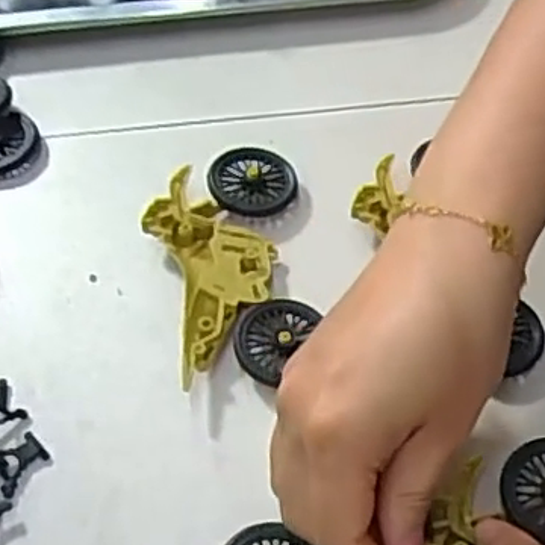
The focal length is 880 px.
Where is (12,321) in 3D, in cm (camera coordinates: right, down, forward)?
(-10.3, 2.0, 36.6)

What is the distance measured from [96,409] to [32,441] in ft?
0.081

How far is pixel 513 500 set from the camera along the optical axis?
0.296 metres

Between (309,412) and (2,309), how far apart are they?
0.167m

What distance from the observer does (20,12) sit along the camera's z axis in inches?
17.70

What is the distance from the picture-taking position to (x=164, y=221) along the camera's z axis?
374 millimetres

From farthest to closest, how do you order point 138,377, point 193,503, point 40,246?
point 40,246, point 138,377, point 193,503

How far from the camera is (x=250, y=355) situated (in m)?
0.340

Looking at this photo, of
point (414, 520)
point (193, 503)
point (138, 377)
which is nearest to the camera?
point (414, 520)

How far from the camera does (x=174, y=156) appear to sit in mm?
420

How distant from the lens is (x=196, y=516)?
30.9cm

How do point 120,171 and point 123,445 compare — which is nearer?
point 123,445

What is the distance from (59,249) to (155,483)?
0.122 metres

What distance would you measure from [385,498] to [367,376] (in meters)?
0.046

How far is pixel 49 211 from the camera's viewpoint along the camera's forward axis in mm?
404

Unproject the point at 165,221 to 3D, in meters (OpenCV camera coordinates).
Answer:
(-0.043, -0.020, 0.374)

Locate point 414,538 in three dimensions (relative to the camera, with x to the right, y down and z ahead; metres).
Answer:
(0.045, 0.085, 0.275)

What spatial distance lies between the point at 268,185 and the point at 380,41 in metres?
0.118

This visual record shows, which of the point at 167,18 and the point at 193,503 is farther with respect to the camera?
the point at 167,18

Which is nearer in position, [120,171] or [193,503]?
[193,503]

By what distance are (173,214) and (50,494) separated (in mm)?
123

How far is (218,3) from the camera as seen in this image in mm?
453

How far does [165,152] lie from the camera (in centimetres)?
42.2
